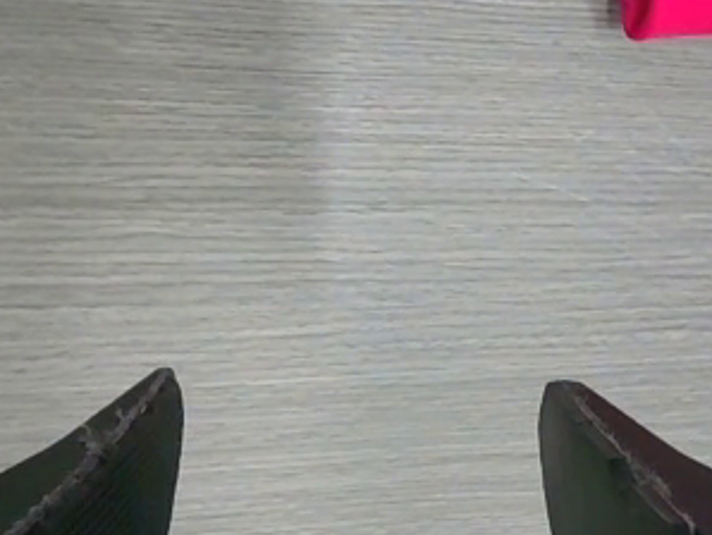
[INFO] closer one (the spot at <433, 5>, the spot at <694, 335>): spot at <433, 5>
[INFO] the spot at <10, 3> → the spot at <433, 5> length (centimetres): 11
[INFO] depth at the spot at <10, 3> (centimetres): 25
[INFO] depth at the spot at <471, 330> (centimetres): 30
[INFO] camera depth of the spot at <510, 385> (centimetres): 31
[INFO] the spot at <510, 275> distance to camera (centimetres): 30
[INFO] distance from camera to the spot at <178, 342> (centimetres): 28
